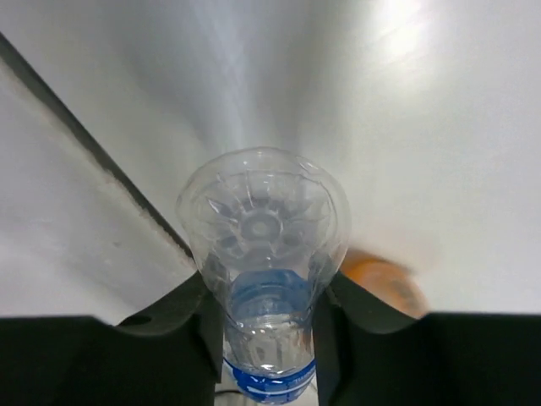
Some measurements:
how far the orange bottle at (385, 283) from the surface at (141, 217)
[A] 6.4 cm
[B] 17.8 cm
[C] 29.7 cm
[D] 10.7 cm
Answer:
[B] 17.8 cm
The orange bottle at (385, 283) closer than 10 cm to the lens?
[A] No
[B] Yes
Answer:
[A] No
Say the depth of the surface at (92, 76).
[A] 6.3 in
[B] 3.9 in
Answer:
[A] 6.3 in
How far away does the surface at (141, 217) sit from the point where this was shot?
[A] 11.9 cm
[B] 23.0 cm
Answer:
[B] 23.0 cm
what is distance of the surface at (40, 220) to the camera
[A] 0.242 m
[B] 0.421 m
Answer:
[A] 0.242 m
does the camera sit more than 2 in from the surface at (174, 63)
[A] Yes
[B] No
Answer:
[A] Yes
